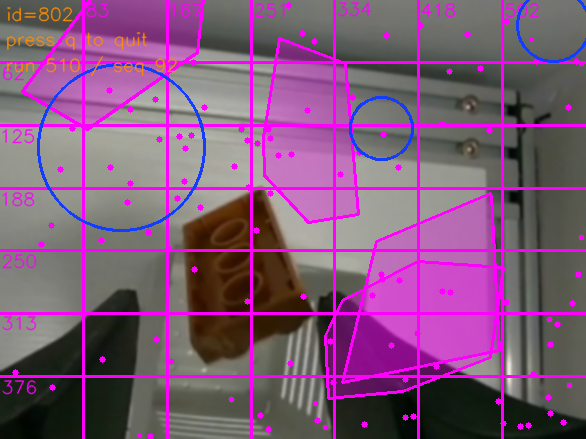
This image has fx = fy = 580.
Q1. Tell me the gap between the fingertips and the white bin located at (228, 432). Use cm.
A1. 13.6 centimeters from the fingertips.

